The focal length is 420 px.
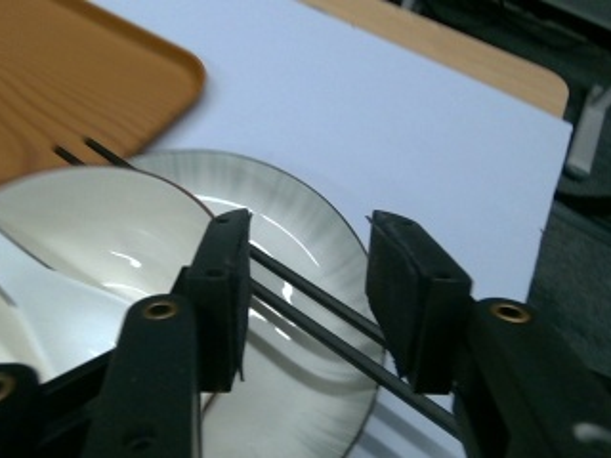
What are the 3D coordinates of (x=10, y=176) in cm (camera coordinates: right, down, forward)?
(-17.3, -3.1, 23.0)

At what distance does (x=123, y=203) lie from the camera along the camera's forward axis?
16.3 centimetres

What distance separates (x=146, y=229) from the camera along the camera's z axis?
0.558 ft

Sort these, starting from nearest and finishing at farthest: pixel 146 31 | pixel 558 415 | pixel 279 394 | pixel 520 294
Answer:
pixel 558 415
pixel 279 394
pixel 520 294
pixel 146 31

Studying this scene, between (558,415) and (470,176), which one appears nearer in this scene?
(558,415)

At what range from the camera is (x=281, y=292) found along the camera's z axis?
0.21 m

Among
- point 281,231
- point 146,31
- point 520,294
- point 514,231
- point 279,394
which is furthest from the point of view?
point 146,31

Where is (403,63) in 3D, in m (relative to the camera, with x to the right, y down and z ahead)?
(0.080, -0.136, 0.348)

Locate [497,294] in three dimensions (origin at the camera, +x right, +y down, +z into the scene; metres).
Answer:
(0.109, 0.038, 0.246)

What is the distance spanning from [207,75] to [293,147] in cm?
9.1

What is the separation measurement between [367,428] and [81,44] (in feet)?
1.05

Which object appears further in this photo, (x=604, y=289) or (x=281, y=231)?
(x=604, y=289)

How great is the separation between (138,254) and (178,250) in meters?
0.02

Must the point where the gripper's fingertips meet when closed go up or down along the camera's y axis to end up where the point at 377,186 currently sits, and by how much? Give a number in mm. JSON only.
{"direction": "up", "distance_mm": 34}

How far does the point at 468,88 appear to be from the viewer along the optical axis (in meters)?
0.34

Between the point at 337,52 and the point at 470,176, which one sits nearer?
the point at 470,176

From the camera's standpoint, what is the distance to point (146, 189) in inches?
6.36

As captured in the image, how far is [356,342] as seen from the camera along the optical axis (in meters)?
0.19

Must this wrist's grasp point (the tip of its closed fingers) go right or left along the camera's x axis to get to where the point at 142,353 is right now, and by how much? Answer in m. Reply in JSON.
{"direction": "left", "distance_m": 0.024}

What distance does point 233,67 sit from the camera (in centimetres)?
31.3

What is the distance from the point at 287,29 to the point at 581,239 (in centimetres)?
110.2

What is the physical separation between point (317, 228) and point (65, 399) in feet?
0.55

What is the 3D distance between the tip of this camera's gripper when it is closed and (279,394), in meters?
0.10

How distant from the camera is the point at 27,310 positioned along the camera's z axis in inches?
5.69

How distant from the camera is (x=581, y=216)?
1186 millimetres

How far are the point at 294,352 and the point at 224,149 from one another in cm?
14.1

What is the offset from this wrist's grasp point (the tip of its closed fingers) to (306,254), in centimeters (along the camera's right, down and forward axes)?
(0.0, 0.7, 10.6)
